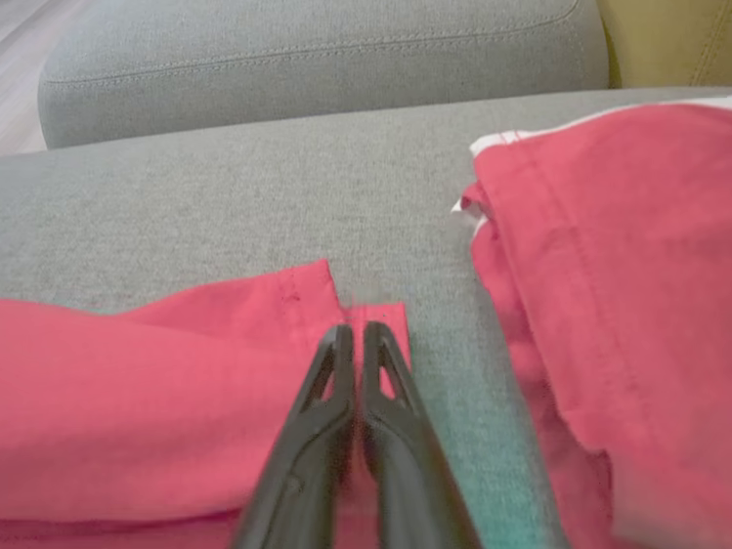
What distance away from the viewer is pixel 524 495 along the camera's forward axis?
11.8 centimetres

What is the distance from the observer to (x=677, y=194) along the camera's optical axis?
0.127 m

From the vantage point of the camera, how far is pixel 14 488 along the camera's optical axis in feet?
0.350

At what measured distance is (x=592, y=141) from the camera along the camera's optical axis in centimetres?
14.4

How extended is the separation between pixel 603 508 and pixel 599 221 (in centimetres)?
6.6

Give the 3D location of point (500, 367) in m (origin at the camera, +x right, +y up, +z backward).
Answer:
(0.040, -0.028, -0.142)

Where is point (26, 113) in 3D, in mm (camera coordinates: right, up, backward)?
(-830, 394, -1164)

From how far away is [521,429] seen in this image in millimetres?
129

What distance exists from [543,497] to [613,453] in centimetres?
4.3

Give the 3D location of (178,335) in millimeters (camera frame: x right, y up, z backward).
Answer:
(-54, -18, -137)

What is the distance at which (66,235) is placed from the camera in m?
0.212

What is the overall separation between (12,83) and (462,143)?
1.544 m

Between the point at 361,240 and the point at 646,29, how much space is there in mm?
340

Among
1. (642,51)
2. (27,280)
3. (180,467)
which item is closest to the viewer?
(180,467)

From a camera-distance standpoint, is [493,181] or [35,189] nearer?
[493,181]

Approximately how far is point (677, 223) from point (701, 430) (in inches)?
2.21

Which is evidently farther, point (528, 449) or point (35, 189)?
point (35, 189)

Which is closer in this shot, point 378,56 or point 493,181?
point 493,181

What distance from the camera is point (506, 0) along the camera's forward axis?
397 millimetres

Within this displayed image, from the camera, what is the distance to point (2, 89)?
1.294 metres

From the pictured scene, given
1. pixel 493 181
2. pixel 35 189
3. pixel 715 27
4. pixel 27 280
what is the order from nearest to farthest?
pixel 493 181 → pixel 27 280 → pixel 35 189 → pixel 715 27

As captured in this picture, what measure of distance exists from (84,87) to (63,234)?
306mm

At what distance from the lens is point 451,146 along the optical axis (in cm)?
23.2
